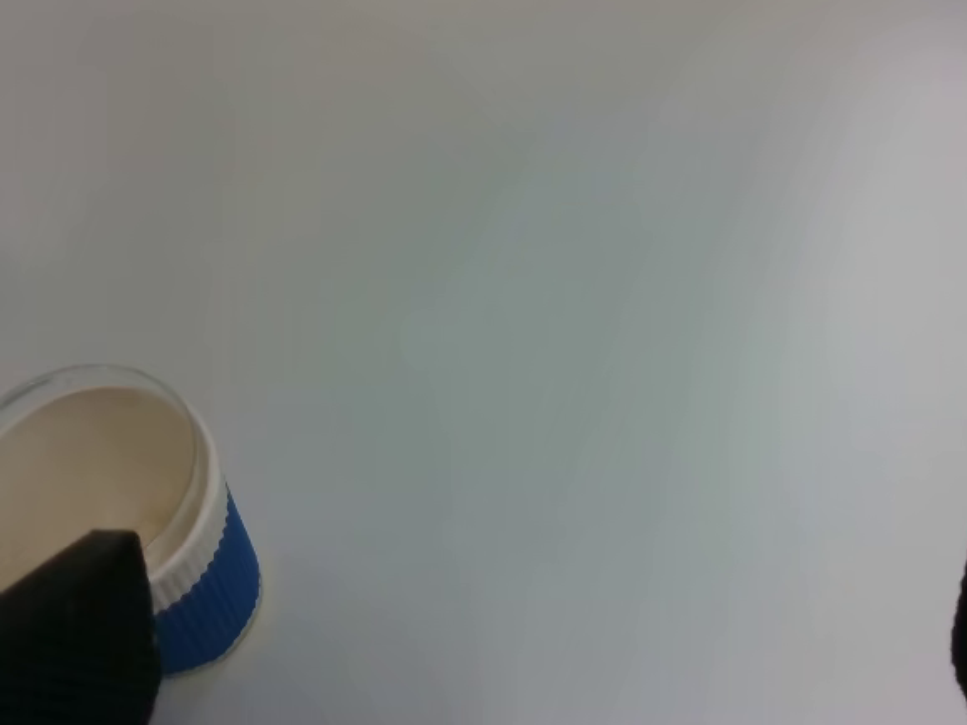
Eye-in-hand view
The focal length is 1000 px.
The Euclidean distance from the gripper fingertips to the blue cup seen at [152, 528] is 20cm.
